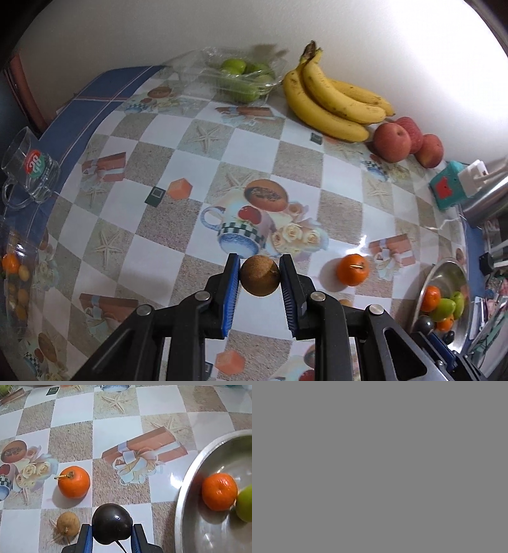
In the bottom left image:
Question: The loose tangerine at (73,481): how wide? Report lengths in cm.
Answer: 3.5

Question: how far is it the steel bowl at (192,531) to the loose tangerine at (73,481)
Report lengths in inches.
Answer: 5.2

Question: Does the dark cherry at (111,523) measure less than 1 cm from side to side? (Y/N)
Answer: N.

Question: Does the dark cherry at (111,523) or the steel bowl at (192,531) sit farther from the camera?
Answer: steel bowl

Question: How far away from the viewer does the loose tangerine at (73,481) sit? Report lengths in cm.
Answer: 19.8

